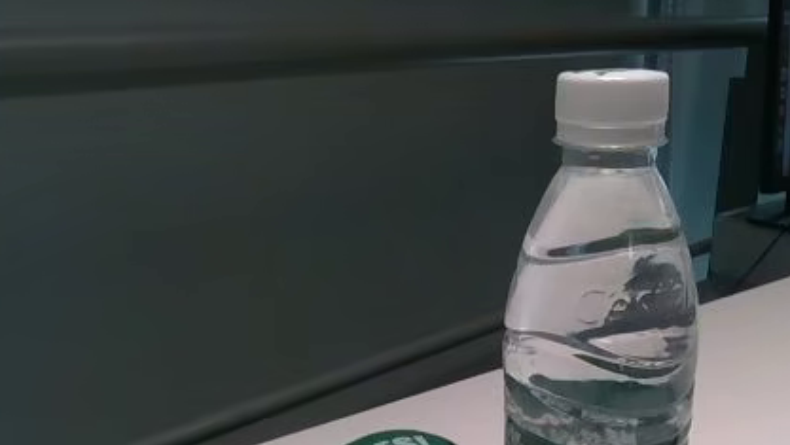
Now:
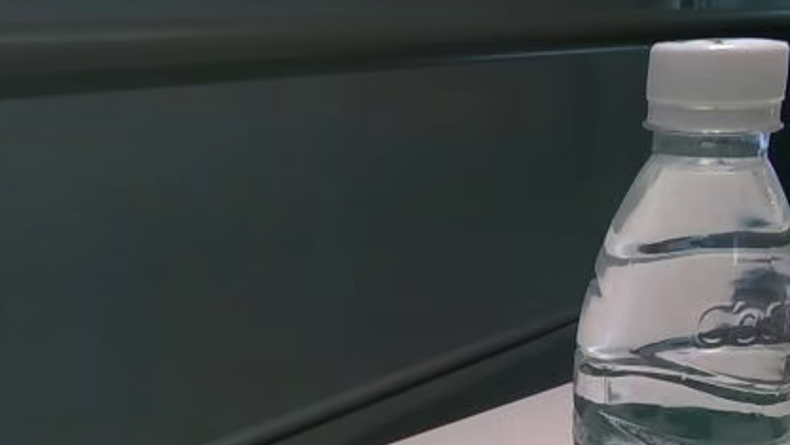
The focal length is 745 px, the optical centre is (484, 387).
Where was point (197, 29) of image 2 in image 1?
[185, 34]
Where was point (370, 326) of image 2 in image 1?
[346, 314]
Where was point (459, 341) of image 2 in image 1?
[432, 329]
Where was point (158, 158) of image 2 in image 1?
[146, 153]
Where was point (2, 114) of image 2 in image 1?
[2, 111]
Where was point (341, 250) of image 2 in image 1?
[319, 242]
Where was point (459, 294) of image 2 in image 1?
[432, 284]
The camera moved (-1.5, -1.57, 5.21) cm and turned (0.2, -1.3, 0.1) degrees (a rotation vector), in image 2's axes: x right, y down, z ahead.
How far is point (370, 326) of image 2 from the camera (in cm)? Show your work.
Match in image 1: (346, 314)
Lens distortion: small
Corrected for the turn = (346, 314) rotated by (-0.2, 1.3, -0.1) degrees = (363, 317)
Shift in y = 317 - 326 = -9 px, too small to triangulate
Depth by eye ≈ 83.2 cm
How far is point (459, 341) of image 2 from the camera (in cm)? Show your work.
Match in image 1: (432, 329)
Lens distortion: small
Corrected for the turn = (432, 329) rotated by (-0.2, 1.3, -0.1) degrees = (449, 332)
Shift in x = 449 - 459 = -10 px
Pixels from centre = 449 - 484 = -35 px
Depth = (focal length × move right - pixels from centre × move ahead) / shift = (745 × (-1.5) - (-35) × 5.21) / (-10) = (-1117.5 - (-182.35)) / (-10) = -935.15 / (-10) = 93.5 cm
